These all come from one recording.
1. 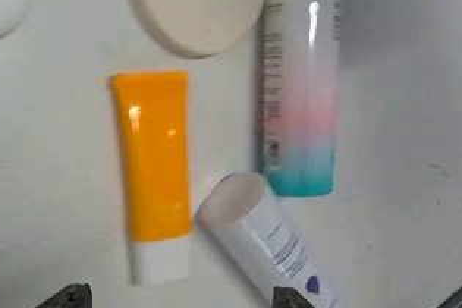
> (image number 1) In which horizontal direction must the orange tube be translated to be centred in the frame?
right
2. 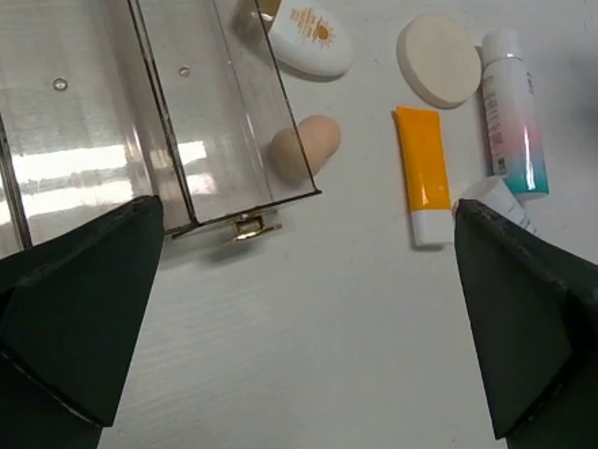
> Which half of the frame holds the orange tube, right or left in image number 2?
right
